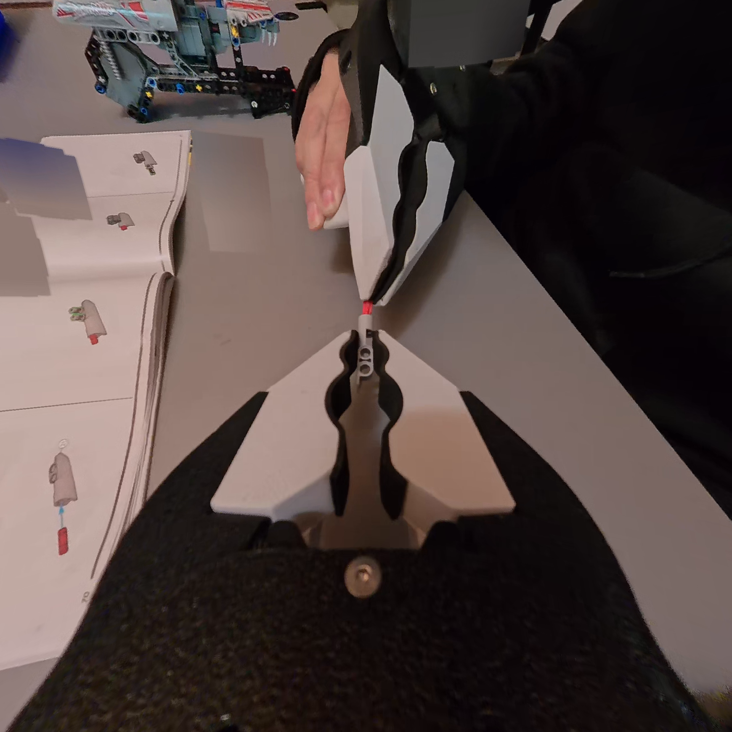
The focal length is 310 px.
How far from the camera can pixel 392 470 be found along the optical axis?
7.2 cm

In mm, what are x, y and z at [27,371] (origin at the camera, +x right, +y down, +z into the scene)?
(-182, 3, 165)

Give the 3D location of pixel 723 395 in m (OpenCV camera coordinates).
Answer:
(0.204, 0.017, 0.175)

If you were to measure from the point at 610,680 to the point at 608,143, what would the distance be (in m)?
0.324

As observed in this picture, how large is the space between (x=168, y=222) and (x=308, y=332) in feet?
0.441

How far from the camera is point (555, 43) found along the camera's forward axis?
0.269m

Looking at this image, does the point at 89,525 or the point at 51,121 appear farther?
the point at 51,121

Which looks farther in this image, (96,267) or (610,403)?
(96,267)

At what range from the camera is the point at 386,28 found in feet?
0.455

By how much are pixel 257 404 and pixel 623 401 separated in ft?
0.690

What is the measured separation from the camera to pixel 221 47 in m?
0.299

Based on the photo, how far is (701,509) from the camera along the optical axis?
0.157 metres

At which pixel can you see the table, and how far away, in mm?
[245,301], 207 mm

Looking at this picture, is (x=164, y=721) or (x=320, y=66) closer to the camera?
(x=164, y=721)

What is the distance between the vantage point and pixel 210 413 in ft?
0.556

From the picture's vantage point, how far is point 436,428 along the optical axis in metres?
0.083

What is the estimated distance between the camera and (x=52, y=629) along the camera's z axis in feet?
0.400

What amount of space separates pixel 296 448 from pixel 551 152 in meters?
0.353
